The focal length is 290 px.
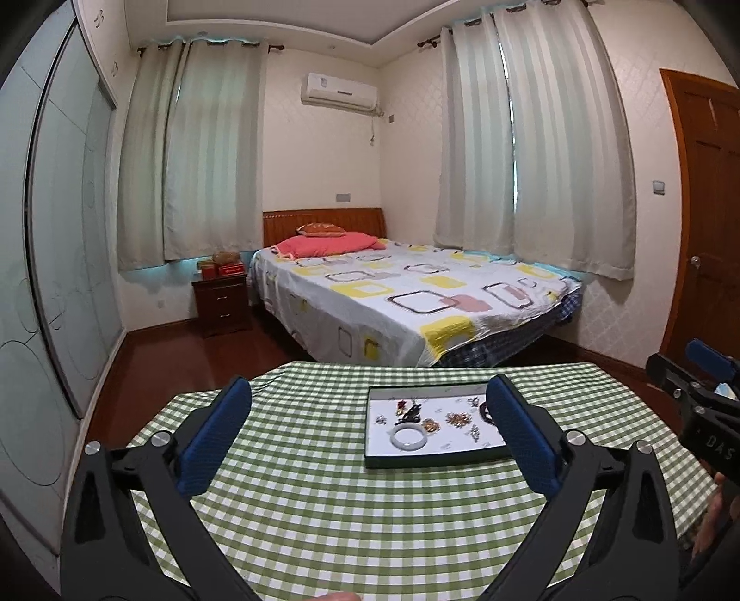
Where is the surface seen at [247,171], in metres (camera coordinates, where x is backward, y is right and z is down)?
(-2.192, -1.094, -1.132)

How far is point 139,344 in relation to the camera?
1.839 m

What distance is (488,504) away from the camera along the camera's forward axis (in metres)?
0.320

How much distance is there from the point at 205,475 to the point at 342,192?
3.104 meters

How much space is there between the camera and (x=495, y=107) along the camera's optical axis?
1.675 meters

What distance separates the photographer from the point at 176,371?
1.541 m

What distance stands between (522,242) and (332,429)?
188.0 centimetres

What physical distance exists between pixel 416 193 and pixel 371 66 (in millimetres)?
1844

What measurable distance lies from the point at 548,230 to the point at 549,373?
134.2 centimetres

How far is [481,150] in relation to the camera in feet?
6.232

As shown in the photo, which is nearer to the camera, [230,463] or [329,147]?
[230,463]

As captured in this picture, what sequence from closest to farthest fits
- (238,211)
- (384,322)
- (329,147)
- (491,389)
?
(491,389), (384,322), (238,211), (329,147)

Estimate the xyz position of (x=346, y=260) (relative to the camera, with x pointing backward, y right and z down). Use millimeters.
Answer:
(-2053, -170, -282)

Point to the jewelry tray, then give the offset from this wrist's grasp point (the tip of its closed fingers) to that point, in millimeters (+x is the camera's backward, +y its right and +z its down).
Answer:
[383,462], offset (-280, 22, 232)

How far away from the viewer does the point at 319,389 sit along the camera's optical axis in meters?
0.671

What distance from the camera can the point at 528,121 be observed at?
1509 millimetres

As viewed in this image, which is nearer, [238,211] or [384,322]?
[384,322]

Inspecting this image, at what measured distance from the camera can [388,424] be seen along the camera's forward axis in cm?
53.1
